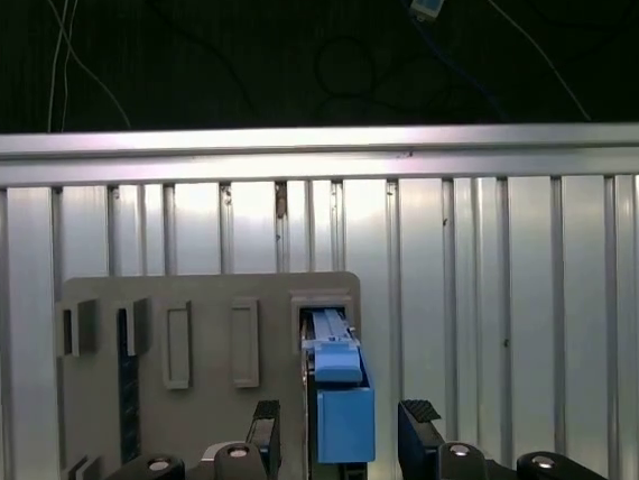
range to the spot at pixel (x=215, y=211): 12.4 inches
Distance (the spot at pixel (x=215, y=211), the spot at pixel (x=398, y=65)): 38.4 inches
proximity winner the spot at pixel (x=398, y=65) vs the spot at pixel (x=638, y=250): the spot at pixel (x=638, y=250)
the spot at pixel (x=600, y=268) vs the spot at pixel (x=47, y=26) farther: the spot at pixel (x=47, y=26)
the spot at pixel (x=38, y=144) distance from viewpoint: 12.2 inches
